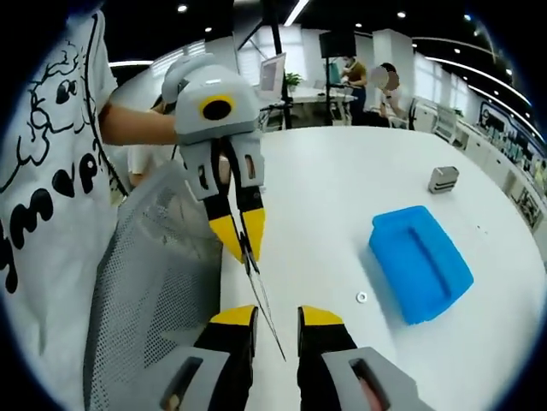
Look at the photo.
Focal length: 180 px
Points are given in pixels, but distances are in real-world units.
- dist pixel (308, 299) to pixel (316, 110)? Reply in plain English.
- Looks like 2627 mm.
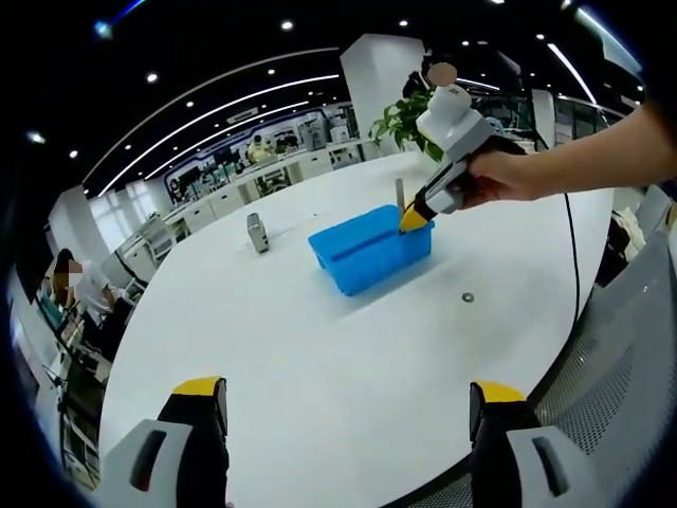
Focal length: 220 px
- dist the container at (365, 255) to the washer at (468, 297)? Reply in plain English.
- Looks like 140 mm.
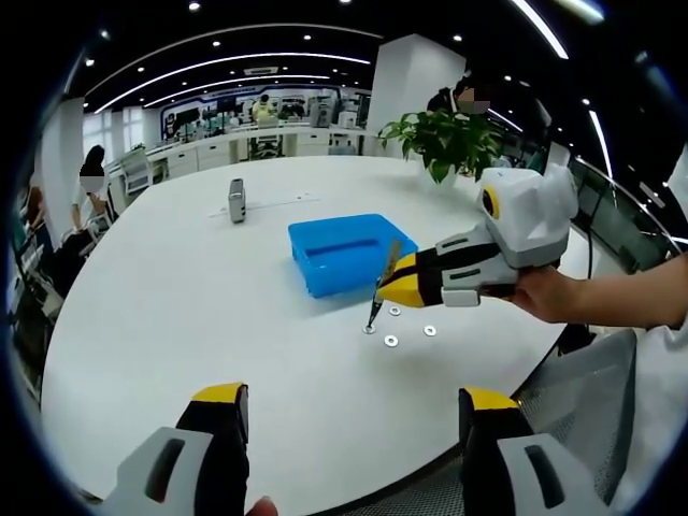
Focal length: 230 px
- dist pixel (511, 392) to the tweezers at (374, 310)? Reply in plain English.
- Looks like 208 mm.
